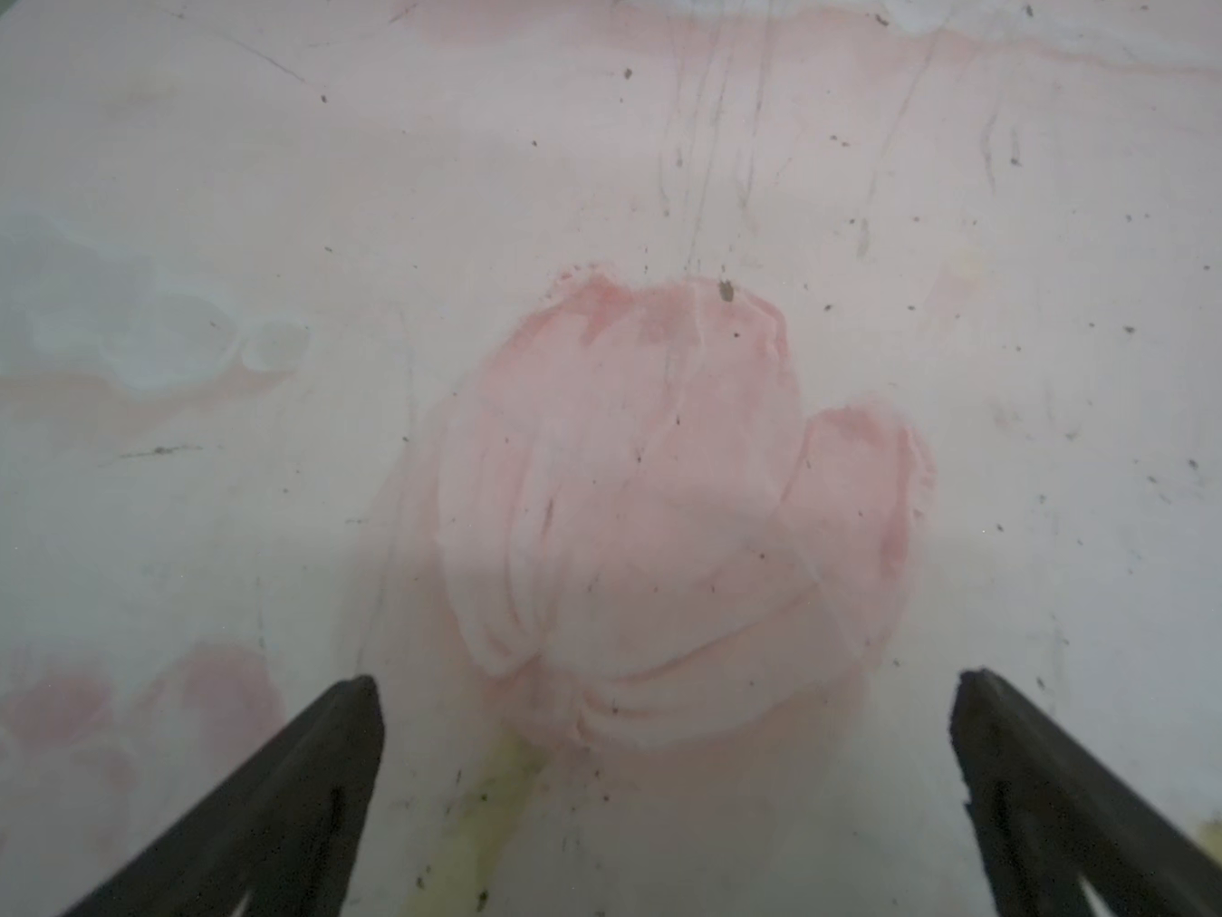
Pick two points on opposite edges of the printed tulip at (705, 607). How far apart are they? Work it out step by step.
True size ≈ 9.5 cm
Opposite edges: (448, 595), (897, 617)
Size in pixels = √((897 - 448)² + (617 - 595)²) = 450 px
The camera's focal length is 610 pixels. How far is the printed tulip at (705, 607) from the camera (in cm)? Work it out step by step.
Distance = focal length · true size / size in pixels = 610 · 9.5 / 450 = 12.9 cm
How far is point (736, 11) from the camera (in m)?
0.220
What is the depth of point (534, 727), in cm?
11.8
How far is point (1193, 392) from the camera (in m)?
0.155
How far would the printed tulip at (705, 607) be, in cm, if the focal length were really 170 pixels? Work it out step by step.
Distance = focal length · true size / size in pixels = 170 · 9.5 / 450 = 3.6 cm
